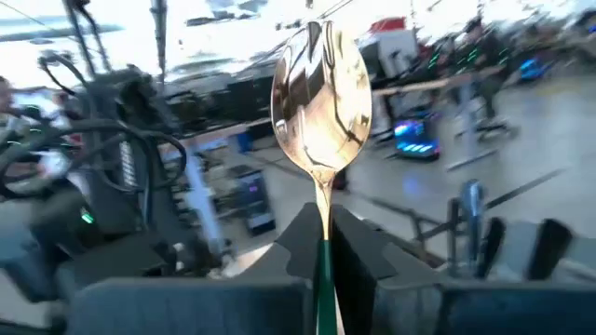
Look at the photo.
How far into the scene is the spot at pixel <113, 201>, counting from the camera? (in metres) ~0.310 metres
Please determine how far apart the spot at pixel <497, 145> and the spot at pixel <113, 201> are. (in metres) ~3.921 metres
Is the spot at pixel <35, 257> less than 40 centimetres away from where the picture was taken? yep
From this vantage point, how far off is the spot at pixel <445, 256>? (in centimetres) ~50.9 centimetres
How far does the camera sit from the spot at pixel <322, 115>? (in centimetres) ~10.1 centimetres
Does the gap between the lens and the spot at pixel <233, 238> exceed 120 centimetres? yep
